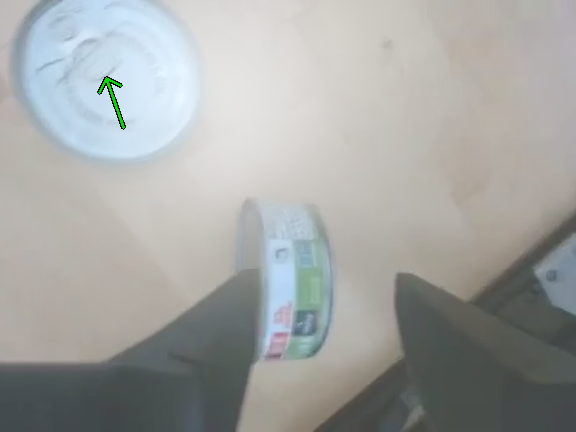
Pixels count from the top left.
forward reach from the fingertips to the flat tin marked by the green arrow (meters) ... 0.10
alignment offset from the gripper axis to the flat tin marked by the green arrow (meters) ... 0.10 to the left, 0.05 up
